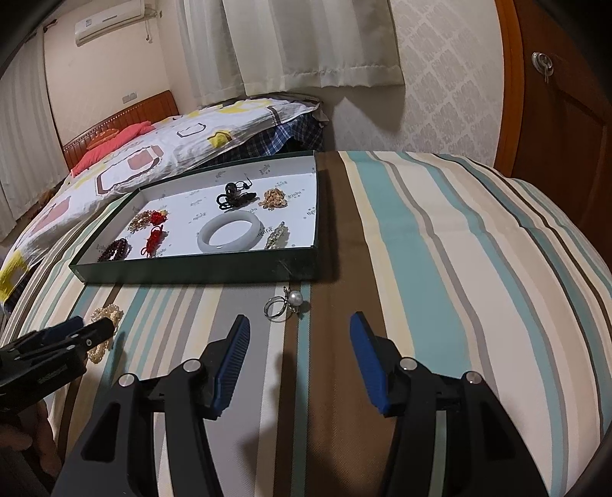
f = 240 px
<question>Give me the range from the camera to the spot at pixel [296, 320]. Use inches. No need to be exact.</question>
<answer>approximately 6in</answer>
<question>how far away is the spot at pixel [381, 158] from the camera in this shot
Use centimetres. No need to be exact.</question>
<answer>approximately 39cm</answer>
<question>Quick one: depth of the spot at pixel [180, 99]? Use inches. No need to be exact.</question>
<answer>approximately 72in</answer>
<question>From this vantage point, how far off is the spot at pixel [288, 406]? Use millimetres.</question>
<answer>approximately 117mm</answer>
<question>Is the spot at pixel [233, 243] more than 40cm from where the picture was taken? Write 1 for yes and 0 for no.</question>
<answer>0</answer>
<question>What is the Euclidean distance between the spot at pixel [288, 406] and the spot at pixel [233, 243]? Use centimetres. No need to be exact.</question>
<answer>approximately 15cm</answer>
